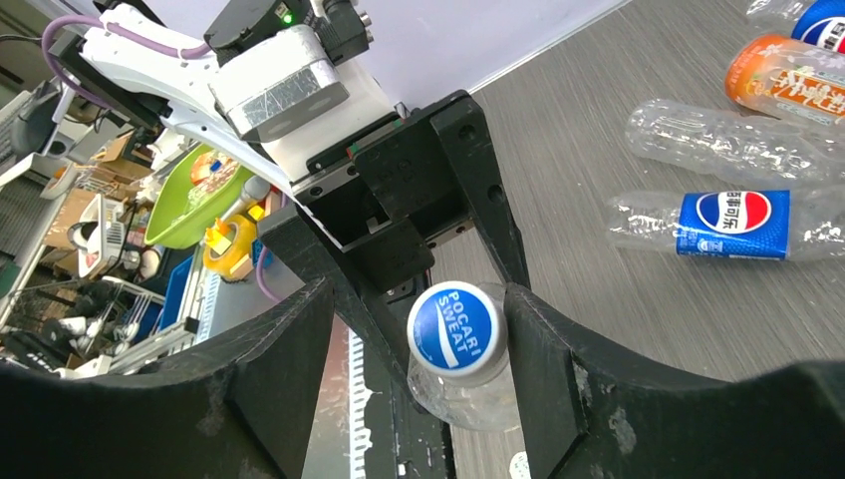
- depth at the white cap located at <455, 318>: 13.2 centimeters
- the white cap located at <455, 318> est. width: 3.1 centimeters
